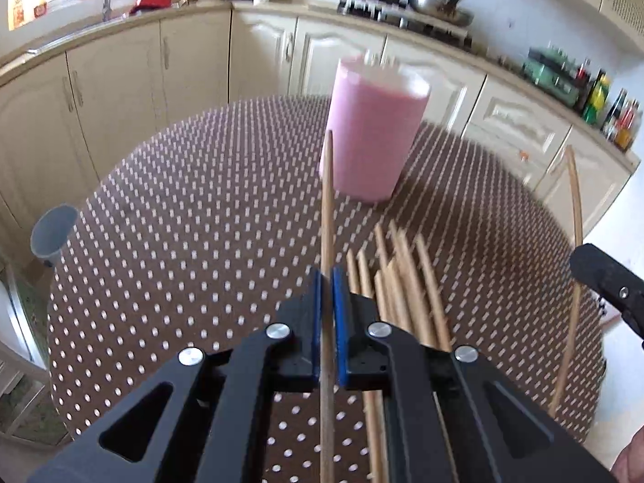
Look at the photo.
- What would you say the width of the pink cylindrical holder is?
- 7.6 centimeters.
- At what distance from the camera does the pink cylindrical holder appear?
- 20.0 centimeters.
